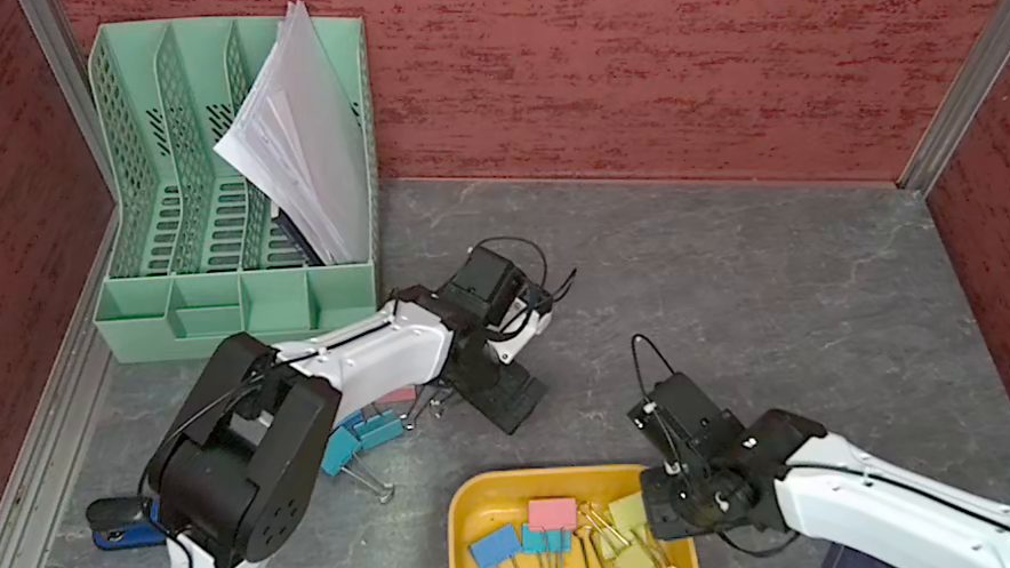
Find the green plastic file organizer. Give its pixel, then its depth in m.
(199, 244), 1.134 m
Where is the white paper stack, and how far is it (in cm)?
(298, 133), 95.7 cm
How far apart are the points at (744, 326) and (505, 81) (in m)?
0.456
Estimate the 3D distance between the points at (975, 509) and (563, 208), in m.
0.756
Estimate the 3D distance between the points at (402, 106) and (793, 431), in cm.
72.9
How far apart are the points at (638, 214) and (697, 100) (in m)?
0.180
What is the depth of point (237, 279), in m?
1.010
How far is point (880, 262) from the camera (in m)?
1.150
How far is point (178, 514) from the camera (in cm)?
56.0
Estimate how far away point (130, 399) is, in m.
1.006
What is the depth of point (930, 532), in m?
0.507
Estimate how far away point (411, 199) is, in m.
1.216
